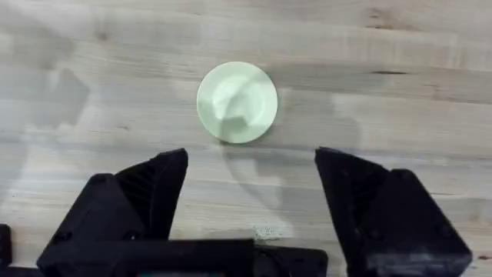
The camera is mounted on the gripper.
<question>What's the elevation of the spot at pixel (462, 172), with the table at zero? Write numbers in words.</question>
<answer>zero millimetres</answer>
